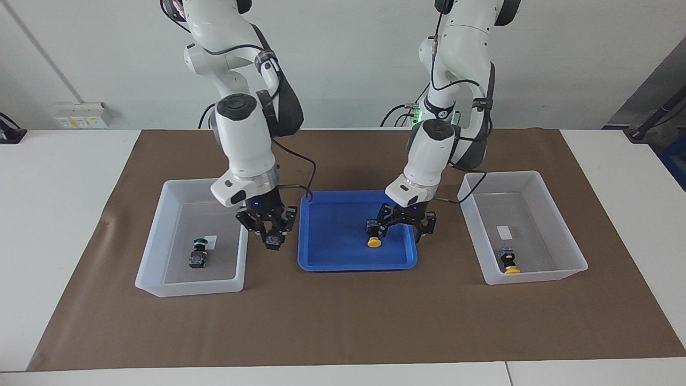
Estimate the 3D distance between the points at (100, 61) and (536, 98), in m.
2.40
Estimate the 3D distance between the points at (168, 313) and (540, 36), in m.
1.98
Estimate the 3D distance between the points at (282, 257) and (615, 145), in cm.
129.3
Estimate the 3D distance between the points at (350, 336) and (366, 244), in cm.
25.8
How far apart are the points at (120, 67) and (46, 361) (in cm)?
145.2
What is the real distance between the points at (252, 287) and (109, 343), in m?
0.35
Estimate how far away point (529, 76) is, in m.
1.84
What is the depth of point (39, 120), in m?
1.91
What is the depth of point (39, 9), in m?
1.44
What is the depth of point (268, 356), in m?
0.79
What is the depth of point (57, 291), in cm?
86.5
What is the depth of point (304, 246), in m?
0.94
